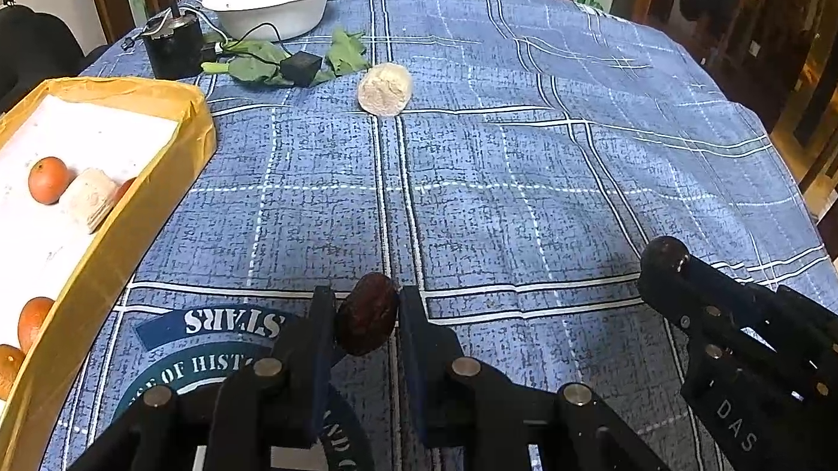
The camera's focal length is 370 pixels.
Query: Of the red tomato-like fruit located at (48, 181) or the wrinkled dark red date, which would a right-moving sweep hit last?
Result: the wrinkled dark red date
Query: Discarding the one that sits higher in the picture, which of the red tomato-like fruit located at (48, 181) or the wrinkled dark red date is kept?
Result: the wrinkled dark red date
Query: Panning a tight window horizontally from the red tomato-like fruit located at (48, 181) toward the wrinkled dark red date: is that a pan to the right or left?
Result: right
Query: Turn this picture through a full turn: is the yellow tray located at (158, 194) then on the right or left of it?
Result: left
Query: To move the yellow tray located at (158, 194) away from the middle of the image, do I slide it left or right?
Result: left
